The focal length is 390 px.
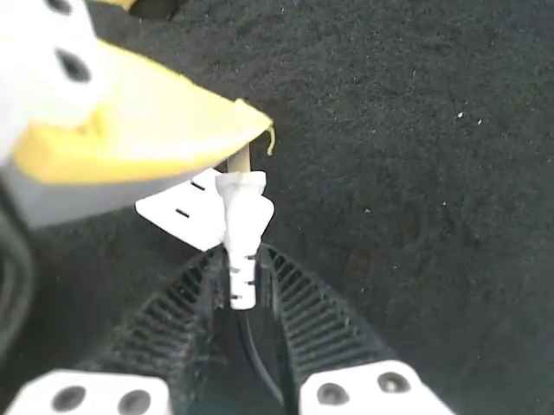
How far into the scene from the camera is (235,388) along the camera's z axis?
165 mm

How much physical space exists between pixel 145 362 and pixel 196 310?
0.018 m

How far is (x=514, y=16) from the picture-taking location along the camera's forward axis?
0.192 meters

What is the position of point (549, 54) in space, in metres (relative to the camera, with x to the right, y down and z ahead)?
(0.136, -0.072, 0.192)

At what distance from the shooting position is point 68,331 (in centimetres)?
16.1

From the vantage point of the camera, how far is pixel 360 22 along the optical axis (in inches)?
7.24

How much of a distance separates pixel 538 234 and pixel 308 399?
6.41 inches

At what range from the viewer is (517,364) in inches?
6.96

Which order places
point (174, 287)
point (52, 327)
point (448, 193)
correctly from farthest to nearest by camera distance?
point (448, 193) > point (52, 327) > point (174, 287)

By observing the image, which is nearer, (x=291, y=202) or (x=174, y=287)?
(x=174, y=287)

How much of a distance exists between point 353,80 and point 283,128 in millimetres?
40

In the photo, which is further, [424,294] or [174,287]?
[424,294]

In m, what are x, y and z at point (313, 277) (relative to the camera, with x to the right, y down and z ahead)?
(0.012, 0.021, 0.110)

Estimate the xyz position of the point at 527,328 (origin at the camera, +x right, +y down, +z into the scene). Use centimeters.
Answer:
(11.6, 5.7, 17.9)

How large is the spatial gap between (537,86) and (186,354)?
0.201 m

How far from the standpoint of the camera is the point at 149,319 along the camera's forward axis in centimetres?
9.2

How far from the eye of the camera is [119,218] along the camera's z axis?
0.166 meters

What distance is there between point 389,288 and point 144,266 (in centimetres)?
10.7

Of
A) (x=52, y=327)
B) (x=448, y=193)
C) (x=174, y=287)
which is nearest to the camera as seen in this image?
(x=174, y=287)

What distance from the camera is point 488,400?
174mm

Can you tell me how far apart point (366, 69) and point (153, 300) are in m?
0.141

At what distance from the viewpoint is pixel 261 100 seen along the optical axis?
0.579 ft

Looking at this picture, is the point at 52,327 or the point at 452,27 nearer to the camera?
the point at 52,327
